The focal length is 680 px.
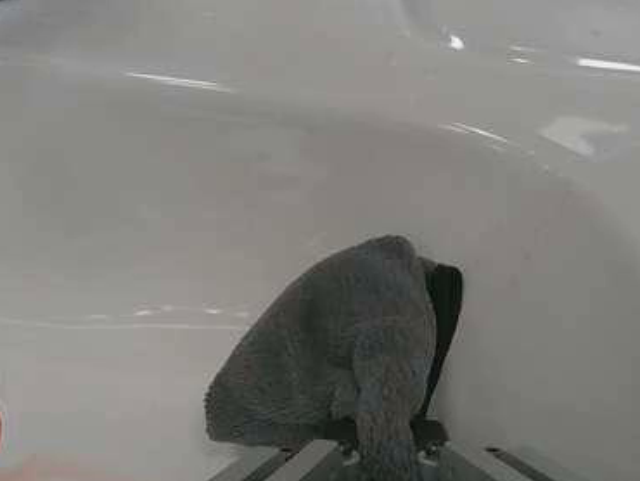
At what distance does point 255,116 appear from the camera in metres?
0.255

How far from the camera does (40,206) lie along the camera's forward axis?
0.287 meters

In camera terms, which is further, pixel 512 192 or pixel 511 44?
pixel 511 44

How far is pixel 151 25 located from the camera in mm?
286

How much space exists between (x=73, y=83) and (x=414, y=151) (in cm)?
13.1

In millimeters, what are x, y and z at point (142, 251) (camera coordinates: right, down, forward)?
(-74, 5, 287)

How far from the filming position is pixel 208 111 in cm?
25.7

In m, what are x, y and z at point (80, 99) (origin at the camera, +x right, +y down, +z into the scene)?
(-0.090, -0.053, 0.262)

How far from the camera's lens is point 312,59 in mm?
272

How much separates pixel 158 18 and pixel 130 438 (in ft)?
0.575

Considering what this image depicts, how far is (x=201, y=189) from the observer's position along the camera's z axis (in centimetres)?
27.0

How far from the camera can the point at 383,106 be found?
25.1 cm

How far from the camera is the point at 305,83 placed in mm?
260

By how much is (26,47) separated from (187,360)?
139mm

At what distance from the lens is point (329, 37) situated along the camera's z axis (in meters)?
0.284

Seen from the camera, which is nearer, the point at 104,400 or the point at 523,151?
the point at 523,151

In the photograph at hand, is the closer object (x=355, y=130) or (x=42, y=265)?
(x=355, y=130)

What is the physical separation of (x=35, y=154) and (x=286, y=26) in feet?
0.376

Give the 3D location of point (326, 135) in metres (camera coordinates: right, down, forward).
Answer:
(0.002, -0.038, 0.250)

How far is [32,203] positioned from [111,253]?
38 mm

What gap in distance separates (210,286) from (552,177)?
14.4 cm
